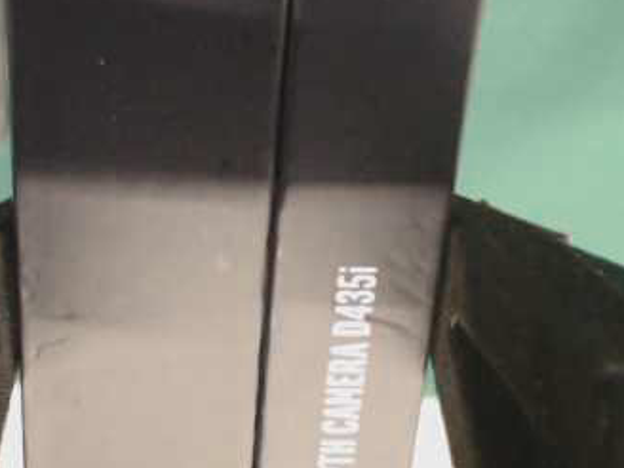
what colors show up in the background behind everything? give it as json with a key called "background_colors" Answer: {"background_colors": ["green", "white"]}
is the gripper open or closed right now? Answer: it looks open, with its dark fingers apart on either side of the box.
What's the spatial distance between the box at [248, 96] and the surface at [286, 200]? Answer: 1.3 centimetres
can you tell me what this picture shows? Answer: a close-up of a dark, shiny box with a seam down it and white sideways lettering, with dark gripper parts at the sides and a green background.
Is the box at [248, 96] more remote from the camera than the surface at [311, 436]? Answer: Nope.
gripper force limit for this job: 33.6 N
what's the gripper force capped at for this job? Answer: 33.6 N
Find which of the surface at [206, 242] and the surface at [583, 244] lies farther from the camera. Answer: The surface at [583, 244] is the more distant one.
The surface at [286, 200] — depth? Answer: Its depth is about 14.0 centimetres.
